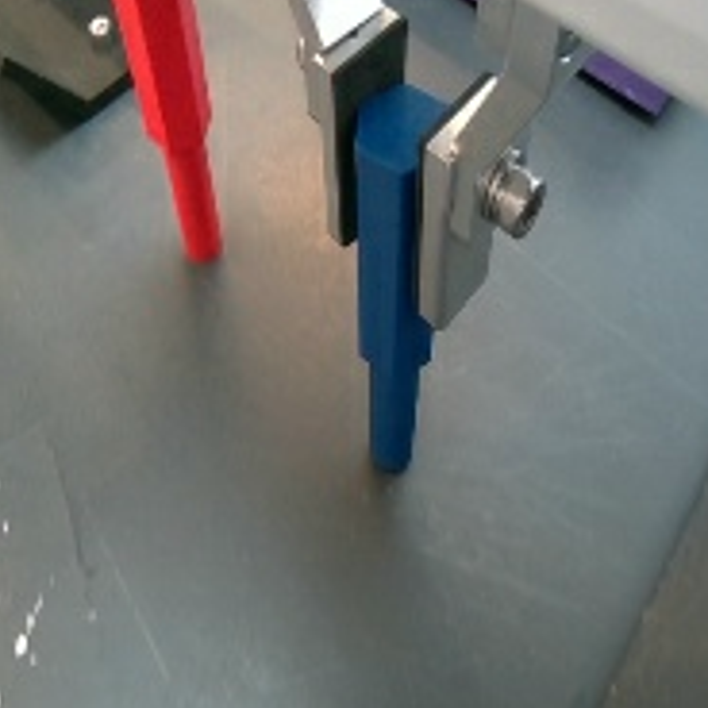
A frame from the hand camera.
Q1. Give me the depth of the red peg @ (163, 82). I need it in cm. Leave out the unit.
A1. 18.7

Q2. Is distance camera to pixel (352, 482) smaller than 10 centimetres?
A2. Nope

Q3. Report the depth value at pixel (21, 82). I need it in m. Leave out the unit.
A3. 0.248

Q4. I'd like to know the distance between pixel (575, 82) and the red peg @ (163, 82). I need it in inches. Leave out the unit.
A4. 8.0

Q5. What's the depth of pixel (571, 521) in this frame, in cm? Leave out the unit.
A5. 19.8

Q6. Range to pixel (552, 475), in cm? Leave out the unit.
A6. 20.5

